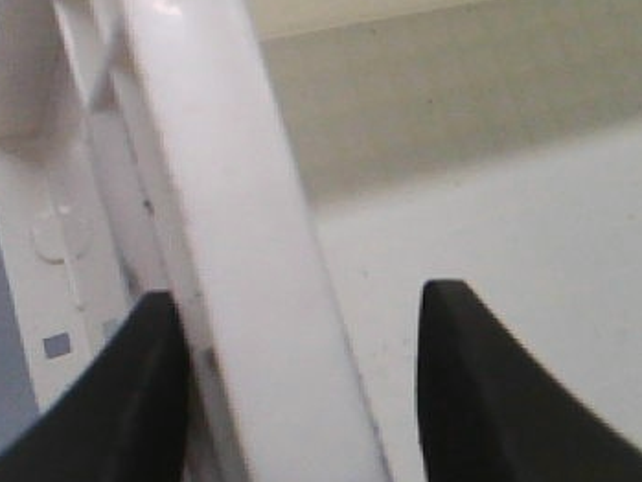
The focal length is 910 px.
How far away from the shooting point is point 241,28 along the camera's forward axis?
0.324 ft

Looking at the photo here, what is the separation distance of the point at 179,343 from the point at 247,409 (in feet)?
0.08

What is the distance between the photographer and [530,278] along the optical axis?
1.147ft

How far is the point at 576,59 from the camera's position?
38.0 centimetres

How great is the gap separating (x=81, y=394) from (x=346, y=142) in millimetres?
262

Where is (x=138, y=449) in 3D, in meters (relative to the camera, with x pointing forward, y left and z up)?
(0.087, 0.017, -0.019)

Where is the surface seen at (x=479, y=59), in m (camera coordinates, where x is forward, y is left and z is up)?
(0.363, -0.064, 0.073)

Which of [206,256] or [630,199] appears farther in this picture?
[630,199]

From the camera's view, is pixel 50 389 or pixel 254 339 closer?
pixel 254 339

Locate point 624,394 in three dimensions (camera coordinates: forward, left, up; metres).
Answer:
(0.377, -0.121, -0.060)

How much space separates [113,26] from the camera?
0.10 m

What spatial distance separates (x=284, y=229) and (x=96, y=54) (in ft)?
0.17

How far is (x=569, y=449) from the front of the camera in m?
0.08

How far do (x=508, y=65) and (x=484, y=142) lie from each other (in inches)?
1.47

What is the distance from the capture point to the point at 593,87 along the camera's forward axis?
1.247 ft

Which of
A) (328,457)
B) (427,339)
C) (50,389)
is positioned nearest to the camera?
(328,457)

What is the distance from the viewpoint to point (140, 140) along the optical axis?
108 millimetres

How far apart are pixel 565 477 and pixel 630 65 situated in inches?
13.61

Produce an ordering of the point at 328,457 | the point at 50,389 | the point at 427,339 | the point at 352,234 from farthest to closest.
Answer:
the point at 50,389 → the point at 352,234 → the point at 427,339 → the point at 328,457

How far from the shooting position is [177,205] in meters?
0.09

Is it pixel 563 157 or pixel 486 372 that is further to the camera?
pixel 563 157

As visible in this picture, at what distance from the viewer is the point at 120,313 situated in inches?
7.93

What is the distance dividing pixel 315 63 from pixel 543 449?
27.3 centimetres
